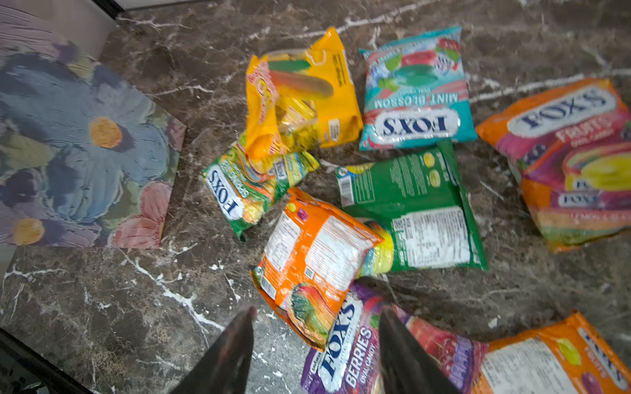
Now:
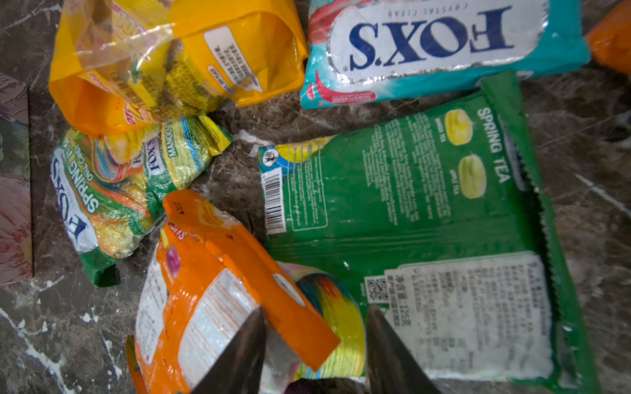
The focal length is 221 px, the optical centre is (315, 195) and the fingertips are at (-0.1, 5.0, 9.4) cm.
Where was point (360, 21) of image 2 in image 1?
[388, 117]
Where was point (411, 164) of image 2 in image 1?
[410, 173]
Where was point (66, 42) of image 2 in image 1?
[271, 121]
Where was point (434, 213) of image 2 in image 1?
[420, 192]
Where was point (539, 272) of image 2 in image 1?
[461, 214]
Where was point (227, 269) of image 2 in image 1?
[332, 216]
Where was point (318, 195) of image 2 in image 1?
[370, 187]
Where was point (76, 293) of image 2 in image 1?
[207, 253]
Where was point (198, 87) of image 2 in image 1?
[314, 139]
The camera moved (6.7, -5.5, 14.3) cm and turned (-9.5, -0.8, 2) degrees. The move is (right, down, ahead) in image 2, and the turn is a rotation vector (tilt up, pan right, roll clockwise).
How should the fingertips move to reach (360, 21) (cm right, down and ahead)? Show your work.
Same point in image 1: (388, 117)
Lens distortion: small, but non-square pixels can throw off triangulation
Estimated depth ≈ 11.1 cm
Right of the camera ≈ 2.3 cm
Down from the camera ≈ -8.2 cm
Offset = (right, down, depth) − fingertips = (2.3, -8.2, 11.1) − (-0.1, 5.0, 9.4) = (2.4, -13.2, 1.7) cm
Is that point where the fingertips would close? no
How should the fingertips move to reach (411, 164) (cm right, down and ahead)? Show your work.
Same point in image 1: (410, 173)
Lens distortion: small, but non-square pixels can throw off triangulation
Estimated depth ≈ 10.5 cm
Right of the camera = (x − centre x) × depth / focal length = (411 − 315) × 10.5 / 221 = 4.6 cm
Down from the camera = (y − centre y) × depth / focal length = (164 − 195) × 10.5 / 221 = -1.5 cm
Offset = (right, down, depth) − fingertips = (4.6, -1.5, 10.5) − (-0.1, 5.0, 9.4) = (4.7, -6.5, 1.1) cm
Is that point where the fingertips would close? no
